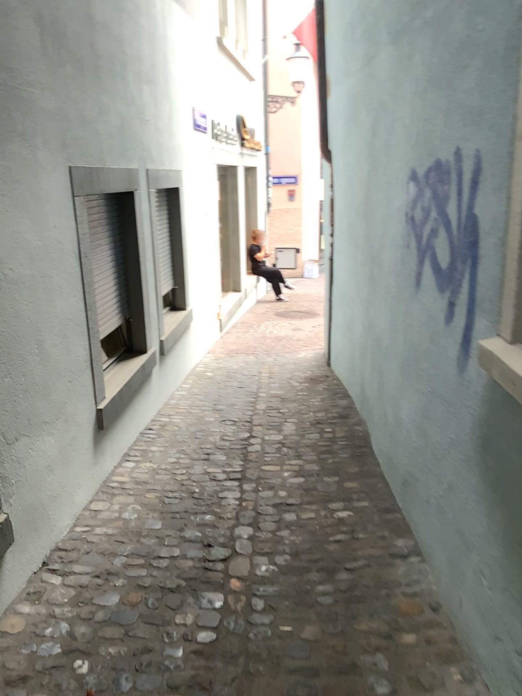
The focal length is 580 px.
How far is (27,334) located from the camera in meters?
2.45

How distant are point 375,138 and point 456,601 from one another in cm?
264

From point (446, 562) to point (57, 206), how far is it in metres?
2.31

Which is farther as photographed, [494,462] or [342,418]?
[342,418]

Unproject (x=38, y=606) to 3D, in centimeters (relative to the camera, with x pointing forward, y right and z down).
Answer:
(231, -89, 107)

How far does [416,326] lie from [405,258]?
39cm

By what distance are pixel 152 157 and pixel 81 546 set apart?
9.49ft

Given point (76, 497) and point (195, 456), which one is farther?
point (195, 456)

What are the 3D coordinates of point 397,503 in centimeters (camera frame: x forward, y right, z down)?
(306, 73, 86)

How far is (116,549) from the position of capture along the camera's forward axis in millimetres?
2723

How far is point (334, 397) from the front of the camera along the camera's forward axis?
16.3 ft

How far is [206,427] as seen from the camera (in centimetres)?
431

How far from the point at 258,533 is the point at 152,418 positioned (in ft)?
5.92

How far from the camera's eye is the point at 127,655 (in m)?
2.09

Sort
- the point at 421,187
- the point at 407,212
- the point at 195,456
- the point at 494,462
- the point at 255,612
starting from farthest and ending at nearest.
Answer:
the point at 195,456 > the point at 407,212 > the point at 421,187 > the point at 255,612 > the point at 494,462

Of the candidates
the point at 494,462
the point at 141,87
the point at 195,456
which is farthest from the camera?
the point at 141,87

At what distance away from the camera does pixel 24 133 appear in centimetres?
242

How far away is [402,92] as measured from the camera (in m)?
2.87

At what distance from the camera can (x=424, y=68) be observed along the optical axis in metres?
2.48

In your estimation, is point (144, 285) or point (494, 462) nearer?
point (494, 462)

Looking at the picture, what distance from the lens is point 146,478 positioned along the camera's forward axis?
3445 millimetres

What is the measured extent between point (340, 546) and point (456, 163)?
1.77 metres

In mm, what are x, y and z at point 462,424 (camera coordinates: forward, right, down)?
(2176, 763, 316)
